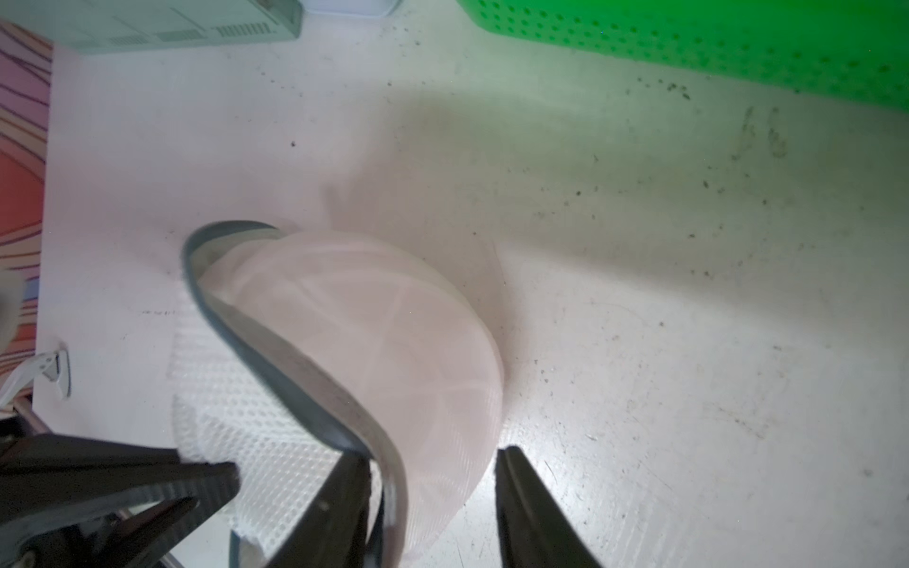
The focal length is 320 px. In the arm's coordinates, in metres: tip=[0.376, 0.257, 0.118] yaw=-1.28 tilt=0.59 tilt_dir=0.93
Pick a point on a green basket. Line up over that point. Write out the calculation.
Green basket: at (812, 64)
Going straight down, the gripper lands at: (506, 373)
Gap right in the image ≈ 0.120 m
Gap up in the image ≈ 0.129 m
Image right, in the arm's axes = (cos(yaw), sin(yaw)) = (cos(-1.28), sin(-1.28)) = (0.287, -0.958)
Image up, in the arm's axes = (-sin(yaw), cos(yaw)) = (0.958, 0.287)
Move = gap right × image right + gap up × image up = 0.120 × (0.287, -0.958) + 0.129 × (0.958, 0.287) = (0.158, -0.078) m
Goal = tip + move = (0.376, 0.257) + (0.158, -0.078) = (0.534, 0.179) m
Length of the move = √(0.158² + (-0.078)²) = 0.176 m
Already lined up (within 0.02 m)? 0.176 ≥ 0.02, so no
